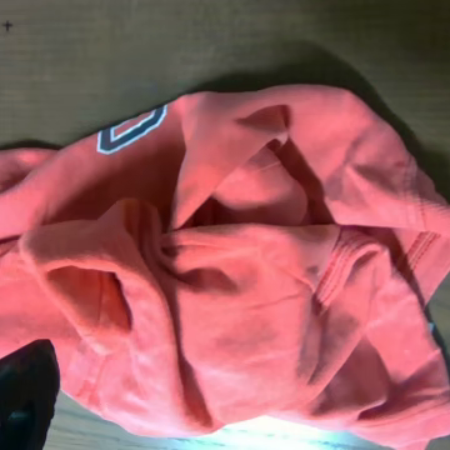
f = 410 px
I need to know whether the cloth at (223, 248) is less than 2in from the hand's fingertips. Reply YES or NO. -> NO.
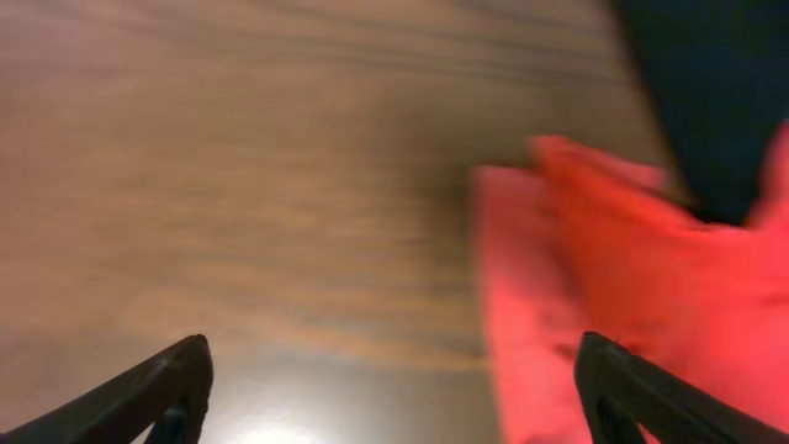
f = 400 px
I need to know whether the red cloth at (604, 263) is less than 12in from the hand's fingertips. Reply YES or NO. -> YES.
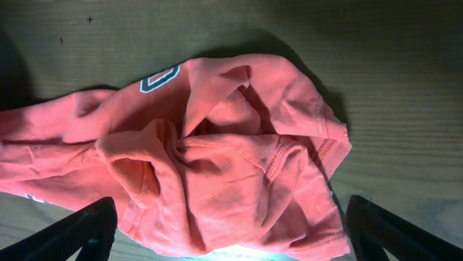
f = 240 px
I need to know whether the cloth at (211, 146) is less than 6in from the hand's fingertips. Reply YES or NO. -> YES.
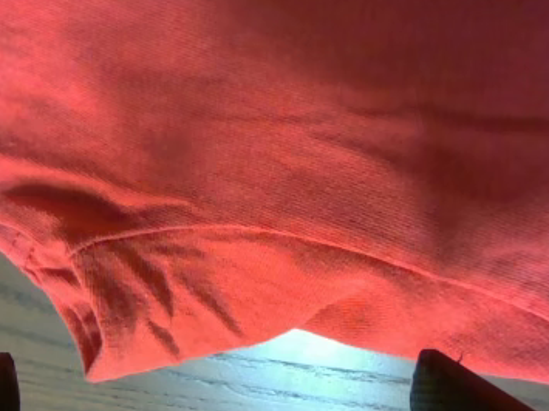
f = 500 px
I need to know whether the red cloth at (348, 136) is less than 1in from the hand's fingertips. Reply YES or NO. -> NO.
